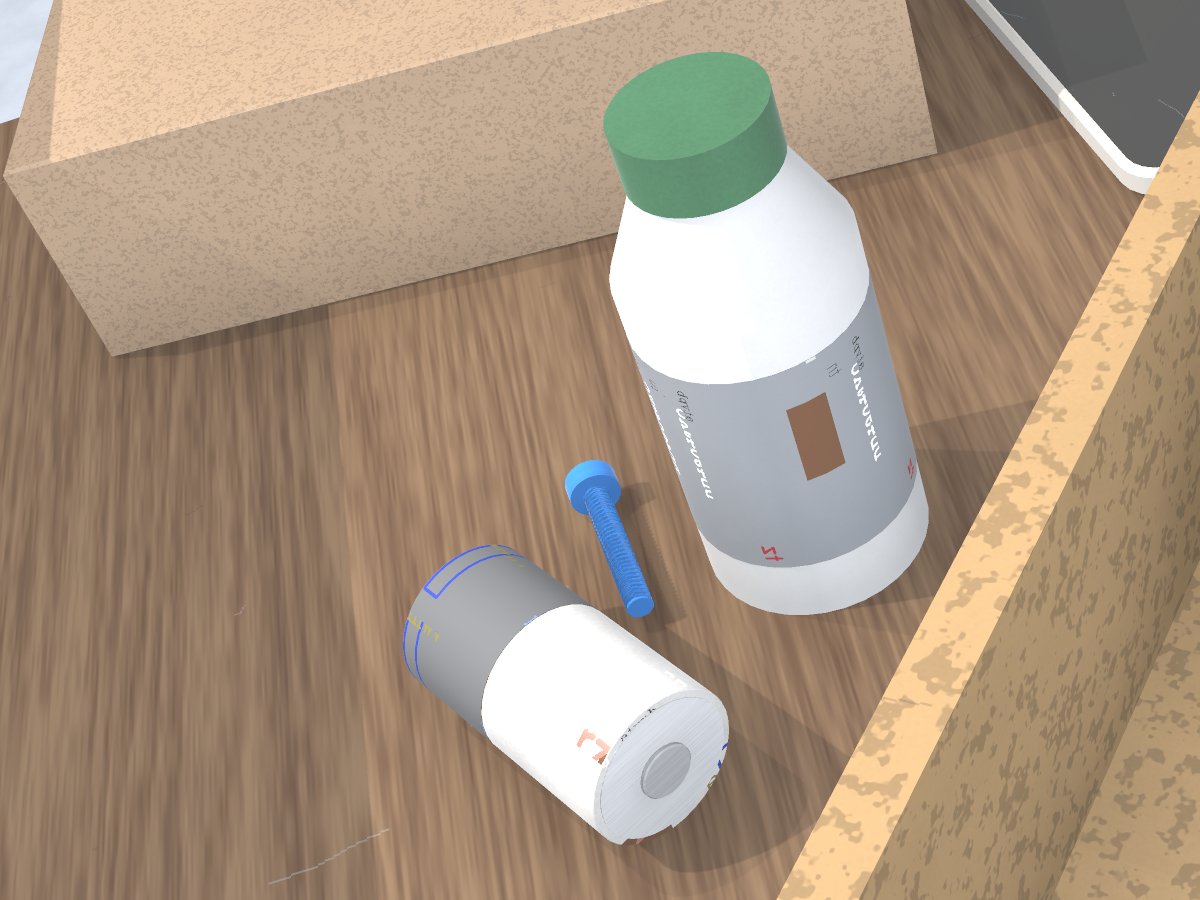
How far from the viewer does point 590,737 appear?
0.372m

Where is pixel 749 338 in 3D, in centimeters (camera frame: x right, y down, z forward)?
(2.6, -2.0, 36.6)

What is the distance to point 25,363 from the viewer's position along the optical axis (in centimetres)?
55.6

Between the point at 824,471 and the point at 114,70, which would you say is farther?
the point at 114,70

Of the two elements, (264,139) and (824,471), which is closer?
(824,471)

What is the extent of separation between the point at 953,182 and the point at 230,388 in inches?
7.34

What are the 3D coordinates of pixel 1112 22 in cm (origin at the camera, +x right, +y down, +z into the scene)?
(12.7, -10.6, 51.3)

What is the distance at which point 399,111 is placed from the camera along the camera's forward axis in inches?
19.48

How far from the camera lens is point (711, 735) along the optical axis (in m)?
0.386

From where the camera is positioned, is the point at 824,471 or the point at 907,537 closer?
the point at 824,471

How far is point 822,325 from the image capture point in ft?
1.216

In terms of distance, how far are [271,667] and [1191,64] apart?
257mm

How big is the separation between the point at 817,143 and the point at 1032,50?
0.060 m

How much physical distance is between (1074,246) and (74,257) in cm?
24.5

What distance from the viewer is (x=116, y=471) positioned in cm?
51.3

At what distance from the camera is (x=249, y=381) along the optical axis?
52.3cm

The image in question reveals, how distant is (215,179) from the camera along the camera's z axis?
19.95 inches
